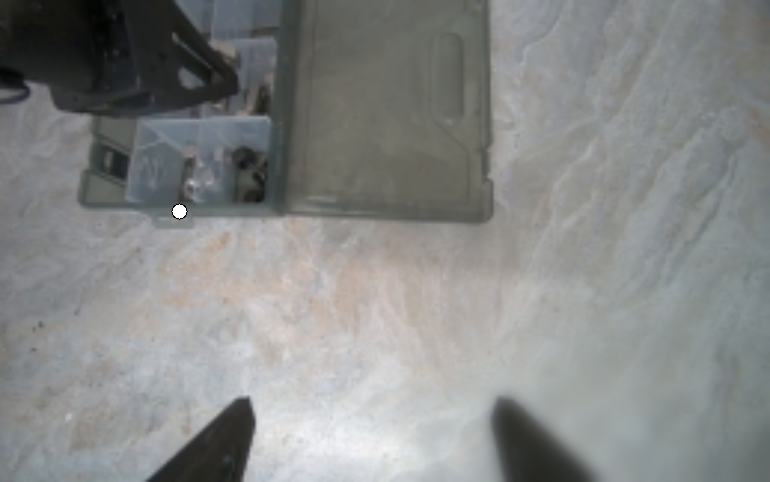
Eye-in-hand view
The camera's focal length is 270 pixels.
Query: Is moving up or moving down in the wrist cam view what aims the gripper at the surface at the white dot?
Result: up
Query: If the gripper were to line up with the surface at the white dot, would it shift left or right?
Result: left
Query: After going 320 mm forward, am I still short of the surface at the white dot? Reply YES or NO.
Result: NO
